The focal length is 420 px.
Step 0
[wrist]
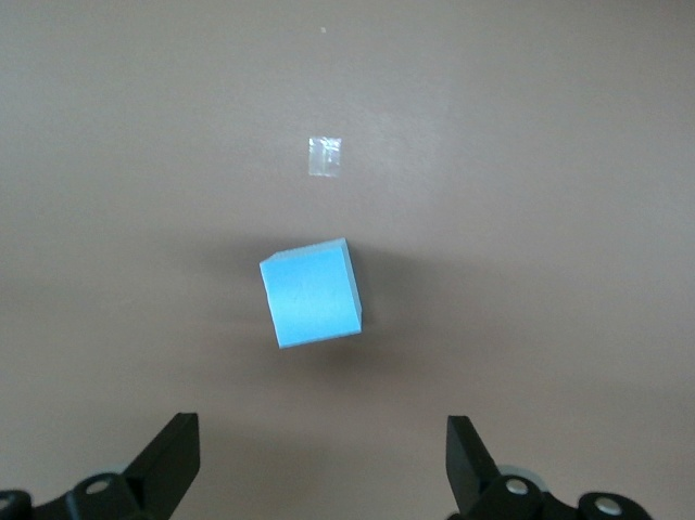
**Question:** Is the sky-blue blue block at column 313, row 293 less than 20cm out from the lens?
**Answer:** Nope.

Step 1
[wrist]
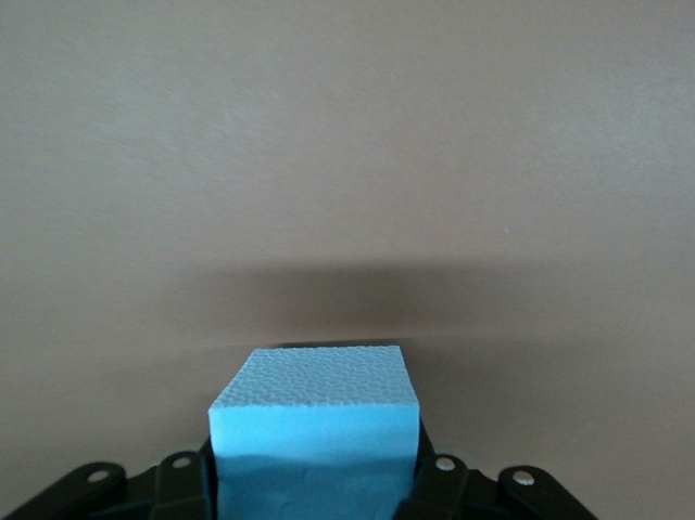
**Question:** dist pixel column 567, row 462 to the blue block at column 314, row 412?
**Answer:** 15.9cm.

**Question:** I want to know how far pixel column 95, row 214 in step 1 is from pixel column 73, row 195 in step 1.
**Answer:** 1.2cm.

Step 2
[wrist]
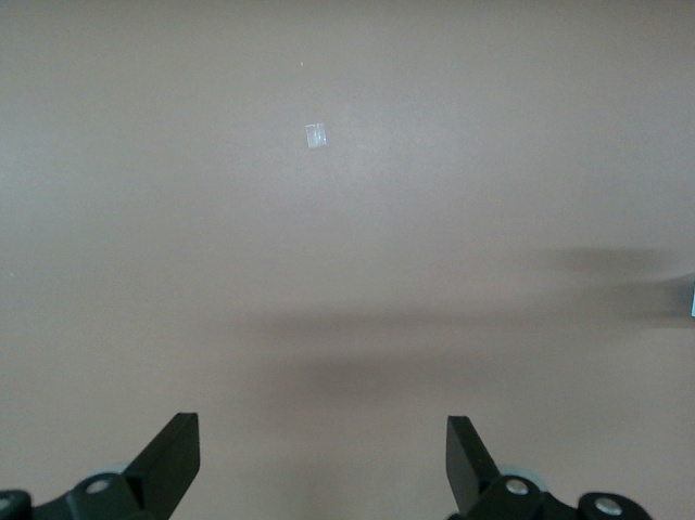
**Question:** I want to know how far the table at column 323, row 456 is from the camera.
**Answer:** 61.7cm.

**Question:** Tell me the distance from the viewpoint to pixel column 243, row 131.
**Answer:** 55.9cm.

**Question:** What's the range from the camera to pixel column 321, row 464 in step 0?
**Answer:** 38.3cm.

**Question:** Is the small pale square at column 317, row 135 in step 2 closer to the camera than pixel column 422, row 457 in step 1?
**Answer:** Nope.

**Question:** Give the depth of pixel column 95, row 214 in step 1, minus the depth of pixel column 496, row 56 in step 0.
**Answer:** -13.7cm.

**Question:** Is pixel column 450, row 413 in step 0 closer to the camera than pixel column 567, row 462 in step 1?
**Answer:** Nope.

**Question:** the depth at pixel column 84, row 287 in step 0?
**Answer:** 35.7cm.

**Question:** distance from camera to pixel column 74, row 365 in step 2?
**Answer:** 61.5cm.

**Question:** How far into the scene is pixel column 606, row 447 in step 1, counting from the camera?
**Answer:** 21.1cm.

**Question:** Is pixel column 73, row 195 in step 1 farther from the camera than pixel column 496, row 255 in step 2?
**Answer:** Nope.

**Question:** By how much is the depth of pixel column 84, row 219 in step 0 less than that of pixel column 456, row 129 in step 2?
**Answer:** 20.1cm.

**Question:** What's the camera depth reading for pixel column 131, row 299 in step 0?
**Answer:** 35.8cm.

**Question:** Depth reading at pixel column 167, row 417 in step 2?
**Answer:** 61.9cm.

